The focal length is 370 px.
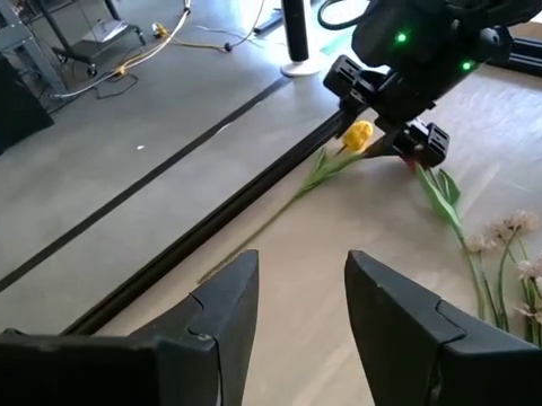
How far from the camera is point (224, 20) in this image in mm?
3036

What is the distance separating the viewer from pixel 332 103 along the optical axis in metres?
2.03

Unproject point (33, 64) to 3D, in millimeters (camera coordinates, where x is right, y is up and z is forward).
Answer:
(-1632, 948, 2445)

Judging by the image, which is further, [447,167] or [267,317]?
[447,167]

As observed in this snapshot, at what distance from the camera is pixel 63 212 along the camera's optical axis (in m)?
1.82

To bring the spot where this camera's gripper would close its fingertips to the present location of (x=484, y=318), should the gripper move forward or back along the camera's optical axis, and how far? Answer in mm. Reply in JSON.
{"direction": "forward", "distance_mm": 249}

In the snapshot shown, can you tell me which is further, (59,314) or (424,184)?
(59,314)

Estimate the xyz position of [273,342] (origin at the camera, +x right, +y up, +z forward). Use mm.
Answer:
(2, -145, 378)

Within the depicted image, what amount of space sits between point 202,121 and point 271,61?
27.50 inches

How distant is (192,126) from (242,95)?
37.9 centimetres

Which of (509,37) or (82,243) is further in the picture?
(82,243)

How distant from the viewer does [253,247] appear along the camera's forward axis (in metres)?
0.46

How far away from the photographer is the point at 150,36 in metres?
3.06

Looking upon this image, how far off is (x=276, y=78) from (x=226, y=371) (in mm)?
2383

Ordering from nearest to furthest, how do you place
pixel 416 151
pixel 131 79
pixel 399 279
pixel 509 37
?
pixel 399 279 → pixel 509 37 → pixel 416 151 → pixel 131 79

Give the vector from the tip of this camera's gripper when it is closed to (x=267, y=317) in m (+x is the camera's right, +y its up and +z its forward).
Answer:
(-0.011, -0.105, 0.288)

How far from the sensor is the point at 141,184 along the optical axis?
6.122 ft

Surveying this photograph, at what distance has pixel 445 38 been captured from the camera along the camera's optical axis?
0.35 metres

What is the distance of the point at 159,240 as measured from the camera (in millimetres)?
1590

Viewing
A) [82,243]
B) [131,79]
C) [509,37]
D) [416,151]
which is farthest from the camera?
[131,79]

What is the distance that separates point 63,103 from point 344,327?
2833mm

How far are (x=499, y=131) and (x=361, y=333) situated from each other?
21.35 inches

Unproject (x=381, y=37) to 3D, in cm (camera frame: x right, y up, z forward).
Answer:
(10.1, 15.2, 33.9)

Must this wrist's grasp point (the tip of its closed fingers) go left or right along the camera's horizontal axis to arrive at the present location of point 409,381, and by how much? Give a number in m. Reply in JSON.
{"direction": "right", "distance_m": 0.019}

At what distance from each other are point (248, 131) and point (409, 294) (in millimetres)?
1965

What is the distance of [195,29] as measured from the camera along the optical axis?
3.02 meters

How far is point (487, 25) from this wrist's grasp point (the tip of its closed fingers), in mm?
335
